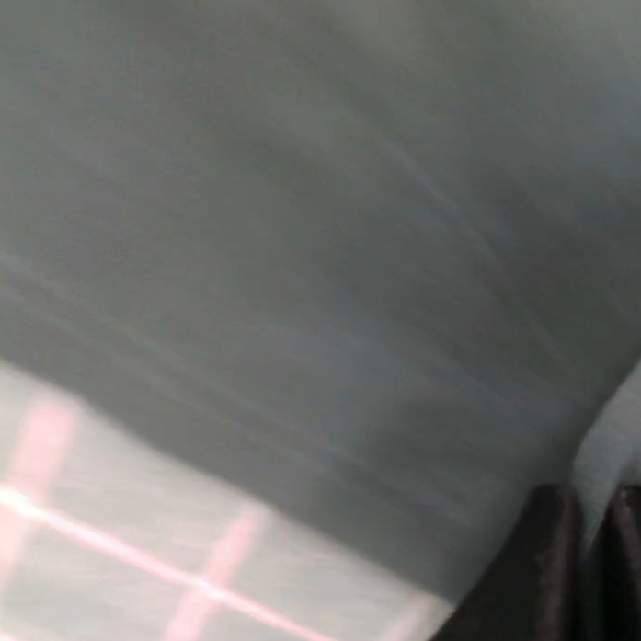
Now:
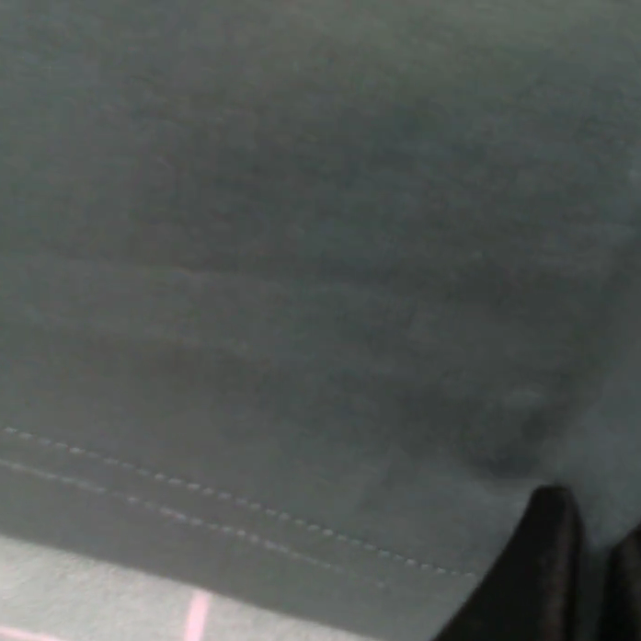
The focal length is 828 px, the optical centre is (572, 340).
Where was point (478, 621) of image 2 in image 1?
on the gripper
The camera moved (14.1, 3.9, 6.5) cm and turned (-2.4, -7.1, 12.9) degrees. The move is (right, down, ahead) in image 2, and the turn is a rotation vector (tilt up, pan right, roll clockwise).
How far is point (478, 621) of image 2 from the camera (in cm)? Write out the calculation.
Same point in image 1: it moves with the camera, so can't triangulate
Estimated depth ≈ 8.1 cm
